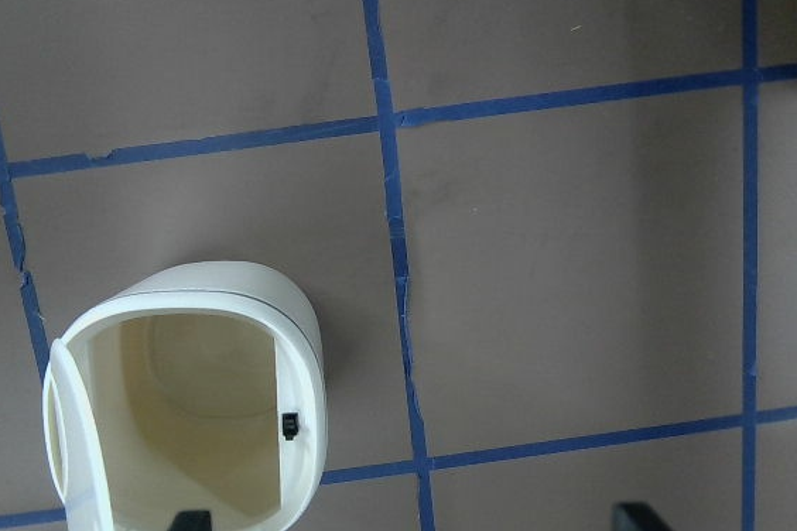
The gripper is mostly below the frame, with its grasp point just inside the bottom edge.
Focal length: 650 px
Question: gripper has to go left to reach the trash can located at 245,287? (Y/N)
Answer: Y

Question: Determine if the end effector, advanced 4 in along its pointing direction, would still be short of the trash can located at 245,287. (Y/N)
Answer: Y

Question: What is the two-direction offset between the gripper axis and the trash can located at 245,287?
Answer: 2.7 in to the left, 1.6 in up

